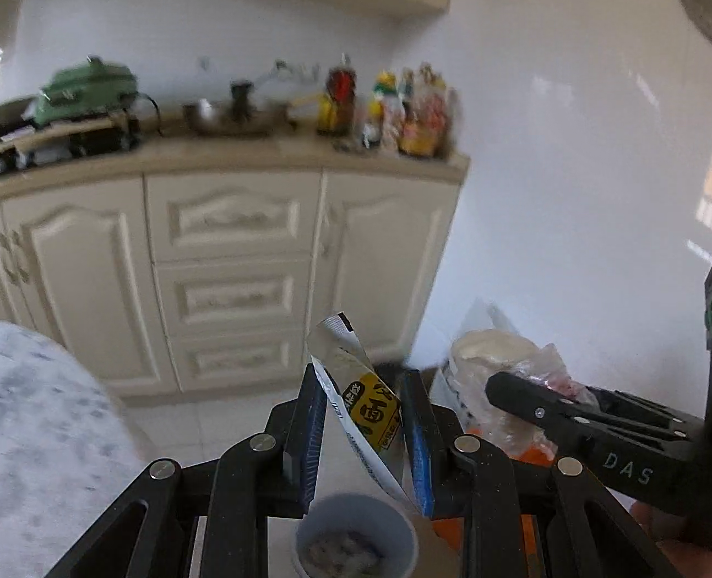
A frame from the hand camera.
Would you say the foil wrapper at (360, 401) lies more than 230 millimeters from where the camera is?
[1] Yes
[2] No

2

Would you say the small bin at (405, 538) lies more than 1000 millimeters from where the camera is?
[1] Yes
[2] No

2

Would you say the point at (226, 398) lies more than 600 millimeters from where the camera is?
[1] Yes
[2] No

1

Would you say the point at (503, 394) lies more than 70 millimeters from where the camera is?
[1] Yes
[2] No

1

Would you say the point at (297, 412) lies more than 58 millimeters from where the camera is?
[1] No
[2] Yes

2

